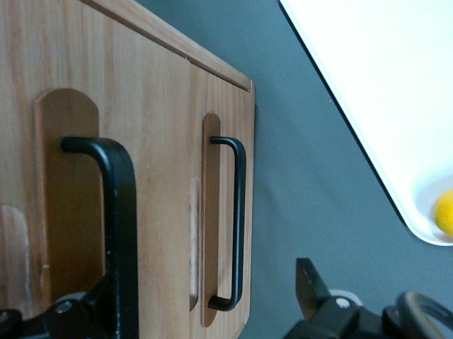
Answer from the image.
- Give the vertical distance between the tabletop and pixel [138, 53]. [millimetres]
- approximately 221 mm
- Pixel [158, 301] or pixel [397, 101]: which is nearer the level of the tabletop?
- pixel [397, 101]
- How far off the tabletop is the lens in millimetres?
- approximately 361 mm
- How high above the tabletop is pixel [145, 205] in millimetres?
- approximately 219 mm
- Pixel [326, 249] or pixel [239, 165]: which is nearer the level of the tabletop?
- pixel [326, 249]
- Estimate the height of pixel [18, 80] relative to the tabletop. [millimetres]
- approximately 294 mm
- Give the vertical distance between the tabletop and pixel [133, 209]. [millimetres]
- approximately 266 mm
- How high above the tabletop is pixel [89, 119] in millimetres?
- approximately 264 mm
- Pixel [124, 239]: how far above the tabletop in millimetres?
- approximately 272 mm
